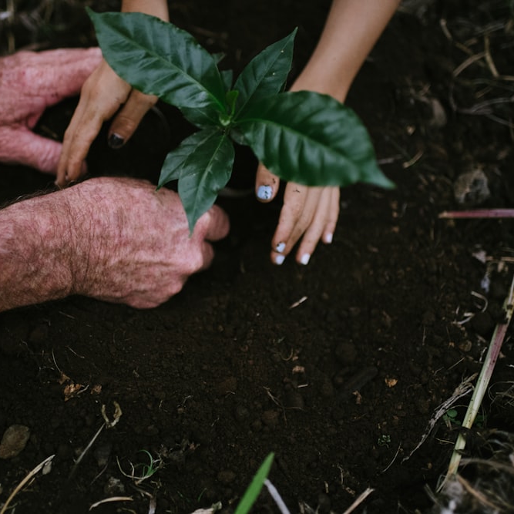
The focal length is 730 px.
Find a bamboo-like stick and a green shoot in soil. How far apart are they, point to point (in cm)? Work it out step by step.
Bamboo-like stick: at (483, 380), depth ~ 65.2 cm
Green shoot in soil: at (236, 112), depth ~ 56.3 cm
Difference in the image plane ~ 31.6 cm
Depth difference = 65.2 - 56.3 = 8.9 cm
Total distance = sqrt(difference in the image plane**2 + depth difference**2) = sqrt(31.6**2 + 8.9**2) = 32.8 cm
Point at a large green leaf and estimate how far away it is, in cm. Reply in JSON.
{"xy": [310, 140], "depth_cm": 49.5}
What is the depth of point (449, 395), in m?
0.653
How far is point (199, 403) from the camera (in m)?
0.640
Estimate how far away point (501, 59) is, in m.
0.819
